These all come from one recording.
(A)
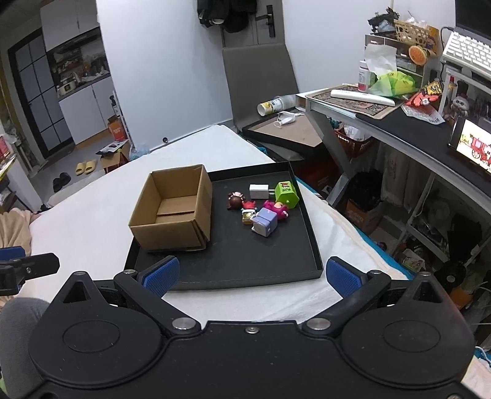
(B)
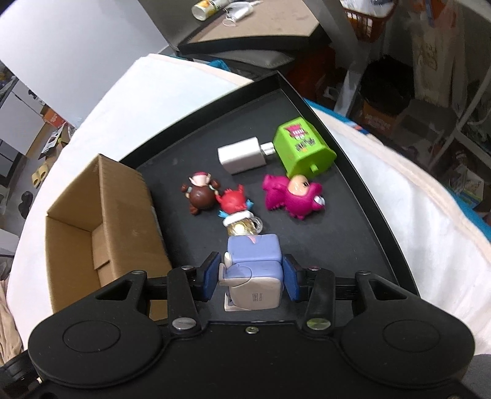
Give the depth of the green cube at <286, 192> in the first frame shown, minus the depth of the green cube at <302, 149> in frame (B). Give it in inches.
12.1 inches
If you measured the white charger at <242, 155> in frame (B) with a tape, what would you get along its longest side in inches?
Approx. 2.5 inches
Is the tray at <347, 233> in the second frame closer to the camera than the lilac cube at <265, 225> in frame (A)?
Yes
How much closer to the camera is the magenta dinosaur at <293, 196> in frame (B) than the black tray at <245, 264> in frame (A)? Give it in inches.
9.4 inches
